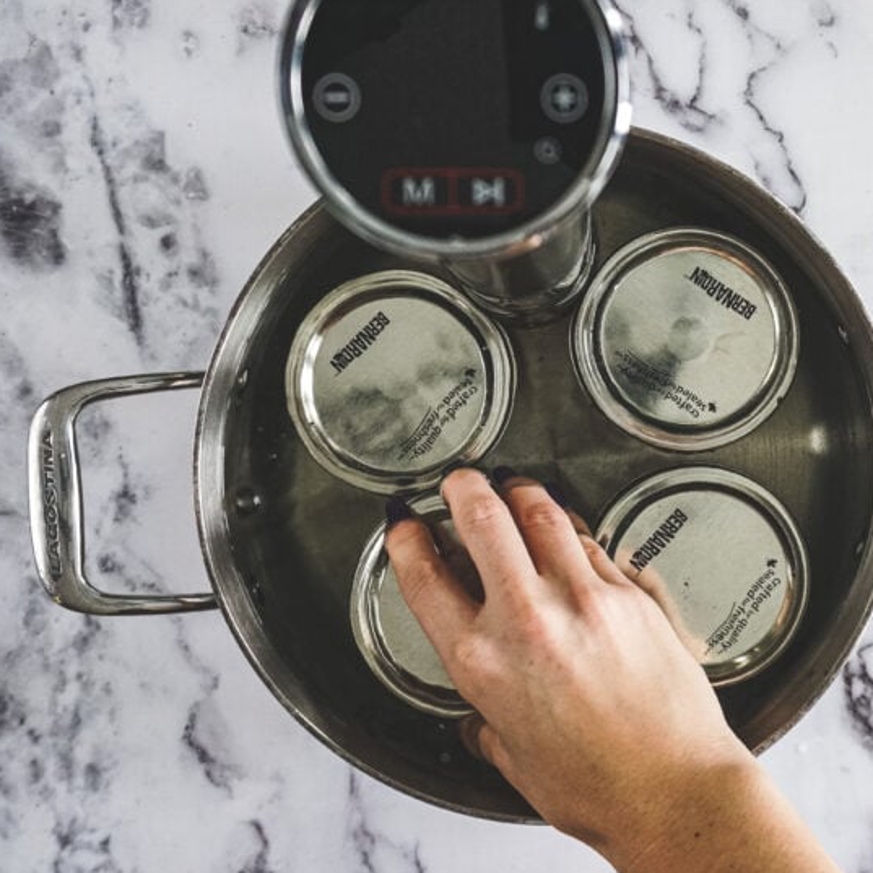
What's the grasp width for the pot handle at (x=67, y=499)?
A. 147 mm
B. 75 mm
B
What's the grasp width for the metal jar lid at (x=399, y=381)?
A. 75 mm
B. 35 mm
A
Need depth of the sous vide immersion circulator from the camera.
A. 565 mm
B. 392 mm
B
Please determine how far apart the pot handle at (x=67, y=499) and the large stainless steel pot at (x=553, y=439) are.
A. 320 mm
B. 160 mm
B
Give the depth of the large stainless steel pot at (x=553, y=439) relative to the camera.
A. 509 mm
B. 259 mm
A
